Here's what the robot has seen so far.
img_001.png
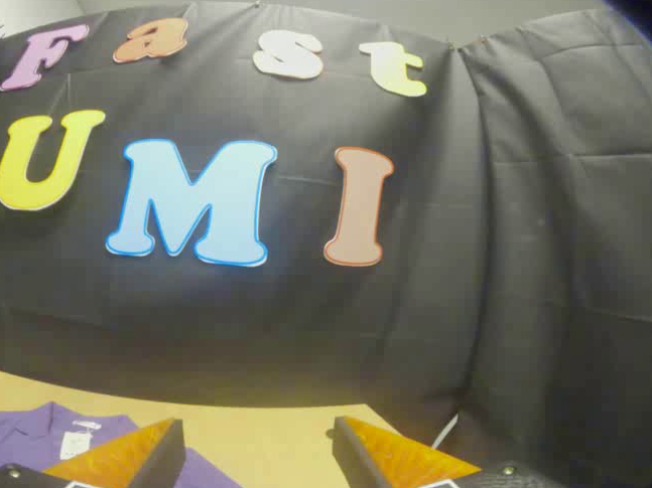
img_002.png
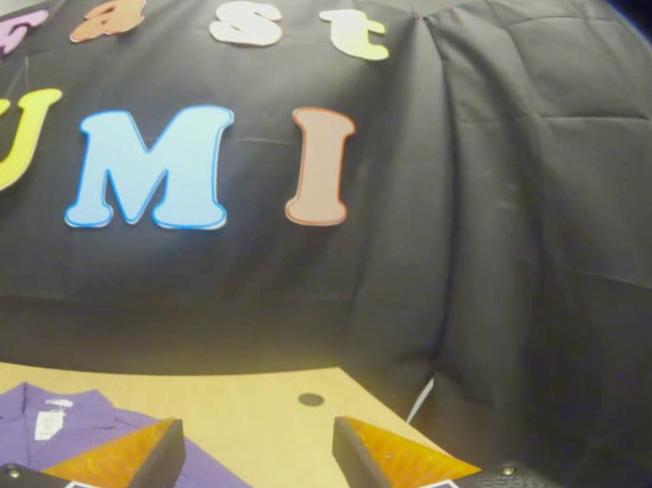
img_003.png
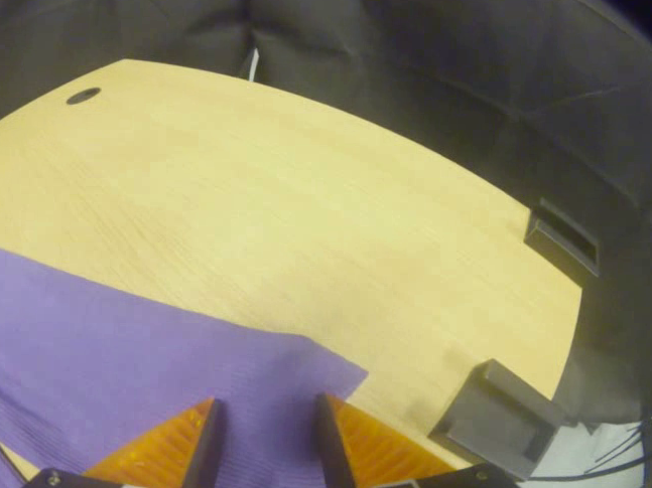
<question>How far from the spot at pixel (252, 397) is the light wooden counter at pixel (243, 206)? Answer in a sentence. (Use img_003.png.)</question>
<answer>Measured in 3D, the distance from the light wooden counter at pixel (243, 206) to the spot at pixel (252, 397) is 13.3cm.</answer>
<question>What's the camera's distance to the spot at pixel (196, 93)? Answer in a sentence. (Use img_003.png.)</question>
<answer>The spot at pixel (196, 93) is at a depth of 30.0cm.</answer>
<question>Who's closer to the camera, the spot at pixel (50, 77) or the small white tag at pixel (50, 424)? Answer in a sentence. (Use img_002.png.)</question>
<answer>Checking the spot at pixel (50, 77) against the small white tag at pixel (50, 424), the one with less depth is the small white tag at pixel (50, 424).</answer>
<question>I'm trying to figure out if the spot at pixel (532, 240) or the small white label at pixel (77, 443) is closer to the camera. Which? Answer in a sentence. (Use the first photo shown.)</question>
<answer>From the camera's viewpoint, the closer of the spot at pixel (532, 240) and the small white label at pixel (77, 443) is the small white label at pixel (77, 443).</answer>
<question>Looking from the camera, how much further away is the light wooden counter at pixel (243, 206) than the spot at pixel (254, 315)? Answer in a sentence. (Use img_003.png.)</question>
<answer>The depth offset of the light wooden counter at pixel (243, 206) relative to the spot at pixel (254, 315) is 4.4cm.</answer>
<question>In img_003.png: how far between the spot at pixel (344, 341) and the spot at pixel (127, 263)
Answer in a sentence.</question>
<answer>The spot at pixel (127, 263) lies at a distance from the spot at pixel (344, 341) of about 13.6cm.</answer>
